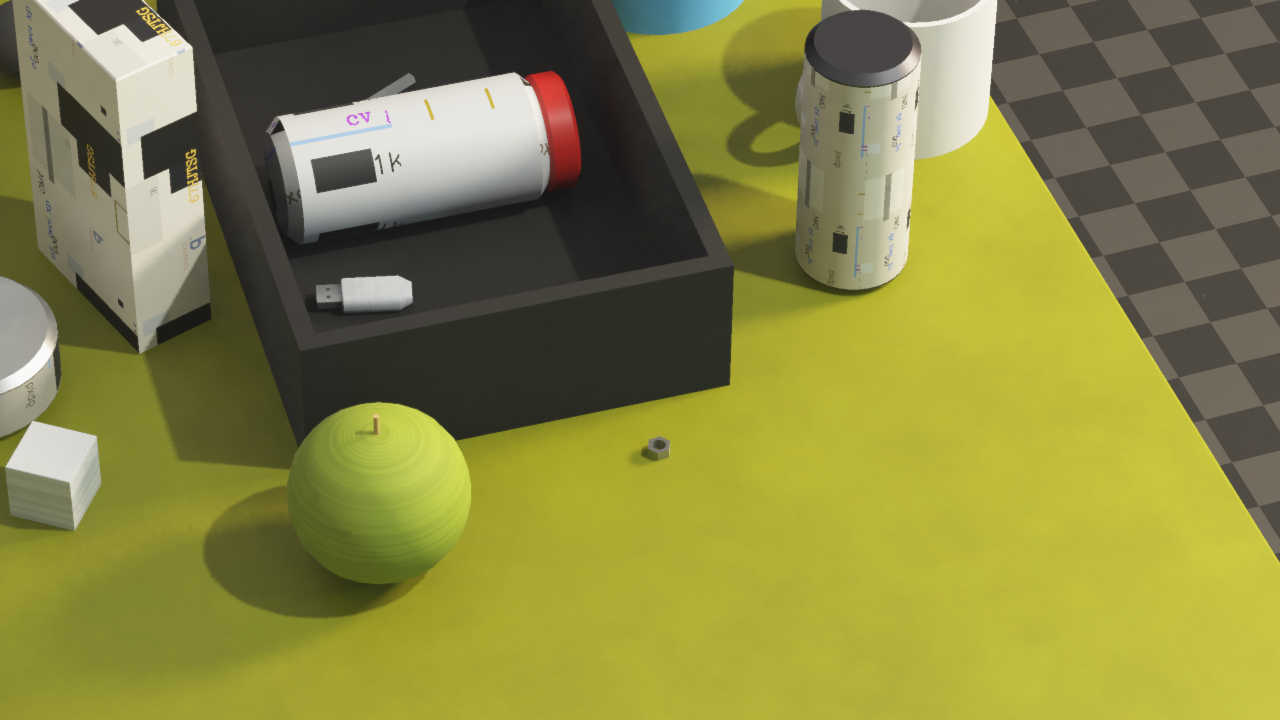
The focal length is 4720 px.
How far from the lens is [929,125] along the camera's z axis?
7.439ft

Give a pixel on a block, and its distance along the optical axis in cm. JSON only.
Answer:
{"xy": [53, 475], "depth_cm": 207.7}

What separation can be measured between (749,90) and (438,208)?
0.625ft

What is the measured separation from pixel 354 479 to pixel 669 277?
0.182m

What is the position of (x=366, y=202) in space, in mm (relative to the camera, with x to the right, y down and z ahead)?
(-127, -73, 2197)

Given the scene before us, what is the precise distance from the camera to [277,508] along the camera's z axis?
2.107 meters

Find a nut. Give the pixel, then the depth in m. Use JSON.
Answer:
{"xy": [658, 444], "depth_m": 2.136}

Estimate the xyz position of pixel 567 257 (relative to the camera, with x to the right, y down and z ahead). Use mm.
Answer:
(-34, -48, 2224)

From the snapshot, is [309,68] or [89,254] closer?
[89,254]

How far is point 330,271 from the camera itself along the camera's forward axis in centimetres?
221.5

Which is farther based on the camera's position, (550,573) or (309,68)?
(309,68)

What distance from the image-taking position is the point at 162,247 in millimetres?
2143

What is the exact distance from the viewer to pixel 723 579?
207.8 cm

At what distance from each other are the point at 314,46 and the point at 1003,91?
4.012 feet

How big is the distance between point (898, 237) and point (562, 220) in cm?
16.4

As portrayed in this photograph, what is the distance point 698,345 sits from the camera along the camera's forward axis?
2.143 metres

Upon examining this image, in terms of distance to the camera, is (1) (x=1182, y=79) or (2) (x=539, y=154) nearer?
(2) (x=539, y=154)

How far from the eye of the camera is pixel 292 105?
2.300 meters

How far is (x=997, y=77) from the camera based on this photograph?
3.488 metres
